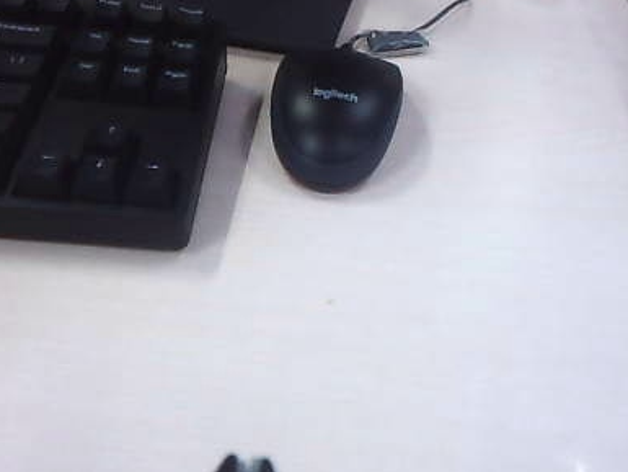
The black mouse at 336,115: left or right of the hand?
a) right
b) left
a
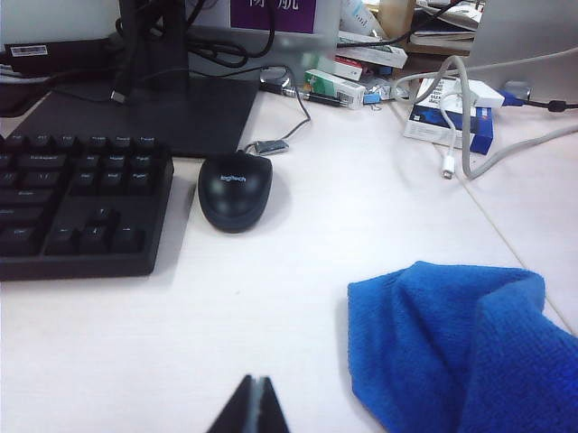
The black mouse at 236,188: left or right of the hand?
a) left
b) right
a
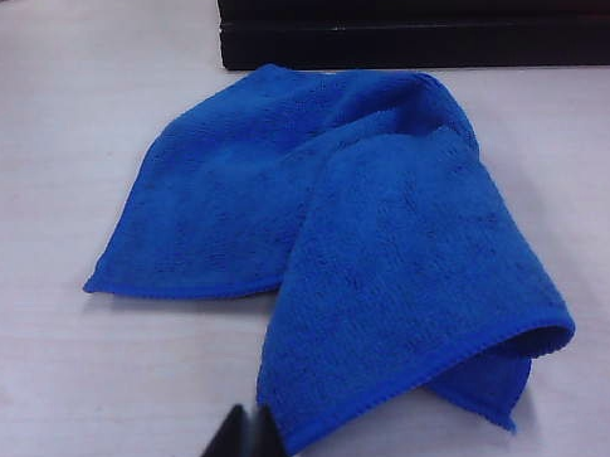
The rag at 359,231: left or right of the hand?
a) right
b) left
a
